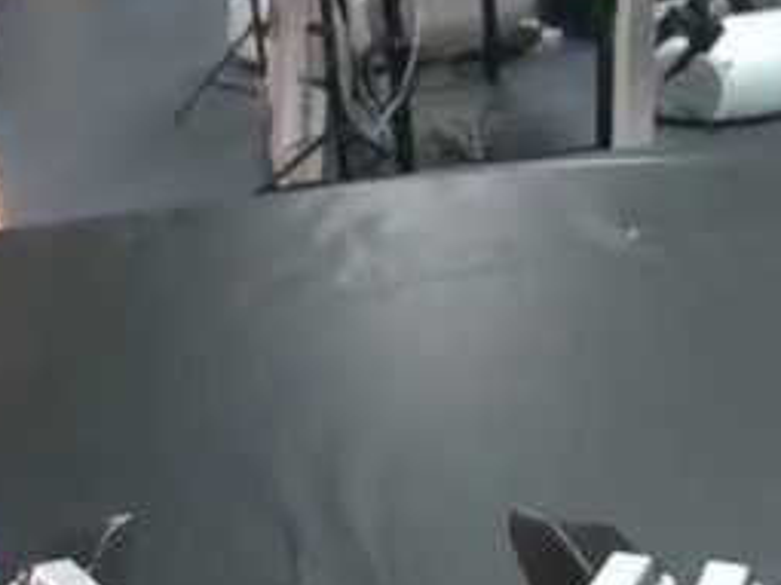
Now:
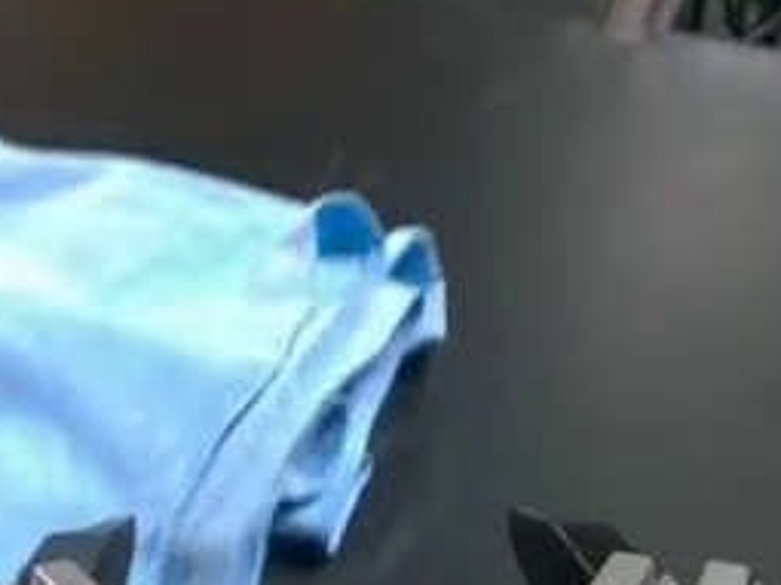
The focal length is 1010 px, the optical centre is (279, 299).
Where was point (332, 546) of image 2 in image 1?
out of view
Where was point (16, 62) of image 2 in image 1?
out of view
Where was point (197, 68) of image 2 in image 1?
out of view
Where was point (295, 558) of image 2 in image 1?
out of view
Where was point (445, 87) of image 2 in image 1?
out of view
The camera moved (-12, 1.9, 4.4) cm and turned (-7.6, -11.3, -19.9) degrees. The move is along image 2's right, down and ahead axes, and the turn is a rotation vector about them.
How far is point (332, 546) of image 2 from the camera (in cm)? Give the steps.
Same point in image 1: out of view, so can't triangulate
Depth ≈ 24.6 cm
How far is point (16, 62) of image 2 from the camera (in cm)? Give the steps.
Same point in image 1: out of view, so can't triangulate
Depth ≈ 48.9 cm
